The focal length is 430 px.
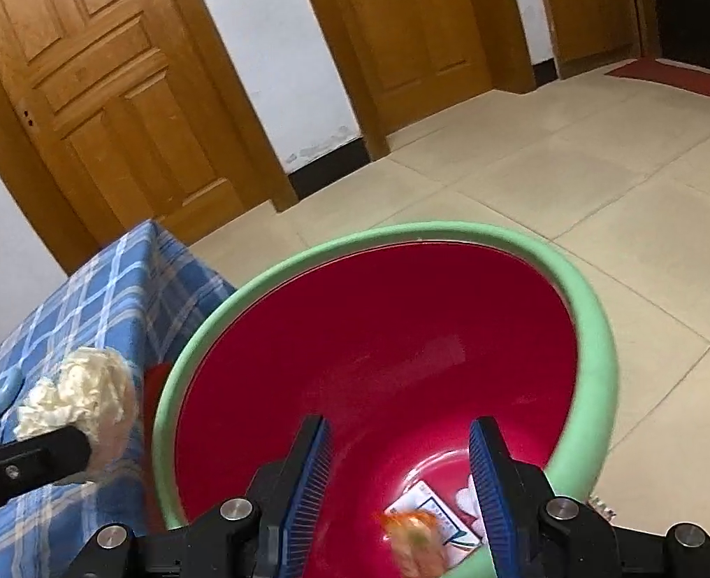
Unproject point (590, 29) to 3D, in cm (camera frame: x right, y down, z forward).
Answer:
(122.9, -146.0, 179.9)

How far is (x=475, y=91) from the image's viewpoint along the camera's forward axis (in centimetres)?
201.5

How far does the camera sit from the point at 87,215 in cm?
159.4

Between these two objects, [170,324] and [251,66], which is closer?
[170,324]

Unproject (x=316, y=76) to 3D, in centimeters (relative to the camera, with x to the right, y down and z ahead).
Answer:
(-16.5, -81.1, 151.3)

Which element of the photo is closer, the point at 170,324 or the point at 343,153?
the point at 170,324

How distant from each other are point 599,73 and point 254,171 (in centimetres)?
184.7

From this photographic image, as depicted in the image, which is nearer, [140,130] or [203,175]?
[140,130]

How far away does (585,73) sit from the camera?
1.900m

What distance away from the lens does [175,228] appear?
1.777m

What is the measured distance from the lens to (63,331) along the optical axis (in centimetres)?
34.8

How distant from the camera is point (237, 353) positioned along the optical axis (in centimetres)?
28.1

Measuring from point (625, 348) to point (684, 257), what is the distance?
1.095ft

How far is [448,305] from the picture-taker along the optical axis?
28.9 centimetres

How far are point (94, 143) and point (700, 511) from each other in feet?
6.967

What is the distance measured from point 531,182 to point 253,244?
1006mm

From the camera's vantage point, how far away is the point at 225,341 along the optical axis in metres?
0.275
